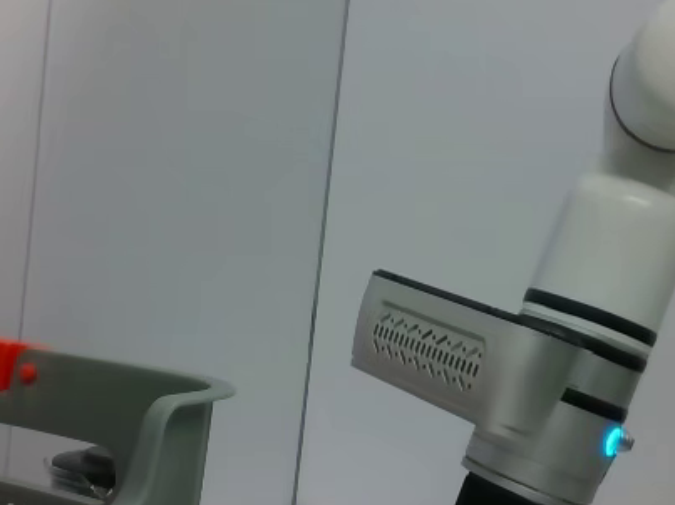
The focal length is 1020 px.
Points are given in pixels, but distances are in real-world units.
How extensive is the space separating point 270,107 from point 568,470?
513 millimetres

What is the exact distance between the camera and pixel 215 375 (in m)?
0.84

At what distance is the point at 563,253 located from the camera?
468 millimetres

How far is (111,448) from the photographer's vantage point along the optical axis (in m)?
0.44

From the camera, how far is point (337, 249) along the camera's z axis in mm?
982

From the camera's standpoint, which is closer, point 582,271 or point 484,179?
point 582,271

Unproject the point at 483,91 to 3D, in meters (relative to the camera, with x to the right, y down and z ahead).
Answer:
(0.132, -0.146, 0.938)

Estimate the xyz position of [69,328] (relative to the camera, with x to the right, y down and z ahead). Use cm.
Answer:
(-17.9, 5.1, 67.3)

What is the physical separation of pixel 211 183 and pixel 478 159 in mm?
262

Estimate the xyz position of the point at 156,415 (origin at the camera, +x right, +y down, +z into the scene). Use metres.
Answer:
(-0.060, 0.055, 0.337)

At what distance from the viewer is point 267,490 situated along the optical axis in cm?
93.7

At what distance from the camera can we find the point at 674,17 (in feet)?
1.49

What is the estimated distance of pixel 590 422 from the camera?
443 millimetres

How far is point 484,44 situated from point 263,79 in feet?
0.70

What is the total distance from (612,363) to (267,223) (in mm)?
491

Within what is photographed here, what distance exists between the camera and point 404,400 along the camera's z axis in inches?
37.38

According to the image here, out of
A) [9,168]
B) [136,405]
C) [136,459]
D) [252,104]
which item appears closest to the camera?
[136,459]

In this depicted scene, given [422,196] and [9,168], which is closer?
[9,168]

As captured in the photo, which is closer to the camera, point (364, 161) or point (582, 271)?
point (582, 271)

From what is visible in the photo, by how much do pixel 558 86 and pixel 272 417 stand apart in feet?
1.29

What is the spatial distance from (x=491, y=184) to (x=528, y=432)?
20.07 inches

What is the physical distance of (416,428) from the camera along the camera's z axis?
944 millimetres

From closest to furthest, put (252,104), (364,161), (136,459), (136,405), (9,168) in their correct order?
(136,459), (136,405), (9,168), (252,104), (364,161)
